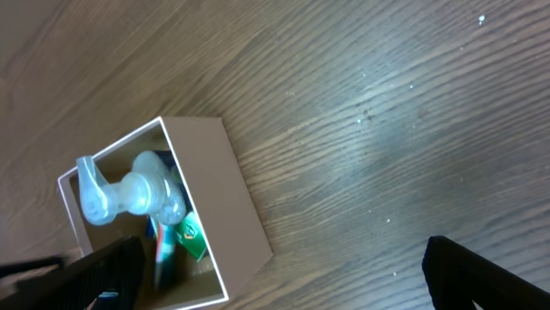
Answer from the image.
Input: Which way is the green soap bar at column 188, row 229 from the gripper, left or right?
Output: left
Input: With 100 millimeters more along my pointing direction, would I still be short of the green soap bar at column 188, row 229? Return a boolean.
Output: true
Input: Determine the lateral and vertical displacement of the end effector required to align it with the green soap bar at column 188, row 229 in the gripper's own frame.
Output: left by 117 millimeters, down by 180 millimeters
